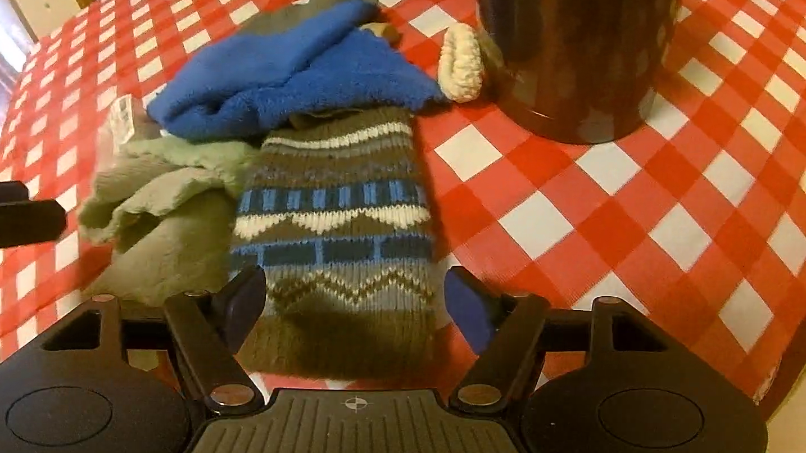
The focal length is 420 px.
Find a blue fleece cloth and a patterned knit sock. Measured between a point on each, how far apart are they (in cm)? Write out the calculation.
Blue fleece cloth: pixel (239, 87), depth ≈ 24.5 cm
Patterned knit sock: pixel (333, 209), depth ≈ 19.3 cm
Gap in the image plane ≈ 9.0 cm
Depth gap = 24.5 − 19.3 = 5.2 cm
Distance = √(gap in the image plane² + depth gap²) = √(9.0² + 5.2²) = 10.4 cm
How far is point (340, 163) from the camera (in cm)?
21.2
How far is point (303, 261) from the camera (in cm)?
17.9
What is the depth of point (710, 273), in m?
0.14
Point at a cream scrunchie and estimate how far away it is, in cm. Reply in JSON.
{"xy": [461, 69], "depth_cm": 22.0}
